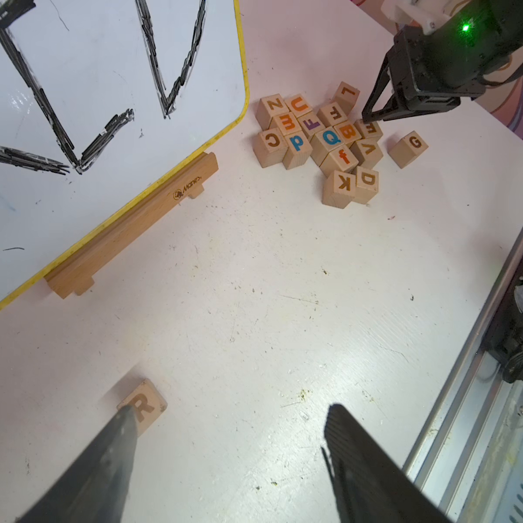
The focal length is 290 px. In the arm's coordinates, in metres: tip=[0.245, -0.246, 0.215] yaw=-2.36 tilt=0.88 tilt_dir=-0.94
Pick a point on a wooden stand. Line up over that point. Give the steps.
Wooden stand: at (69, 278)
Spot straight below the gripper: (194, 399)
Offset right in the image ≈ -0.112 m
Offset up in the image ≈ 0.089 m
Image right, in the arm's axes = (cos(yaw), sin(yaw)) = (cos(-2.36), sin(-2.36)) = (-0.710, -0.704)
Image up, in the arm's axes = (-sin(yaw), cos(yaw)) = (0.704, -0.710)
Move = offset right × image right + offset up × image up = -0.112 × (-0.710, -0.704) + 0.089 × (0.704, -0.710) = (0.142, 0.016) m
Goal = tip + move = (0.245, -0.246) + (0.142, 0.016) = (0.387, -0.230) m
Length of the move = √(0.142² + 0.016²) = 0.143 m
Lined up to begin with (within 0.02 m)? 0.143 ≥ 0.02, so no
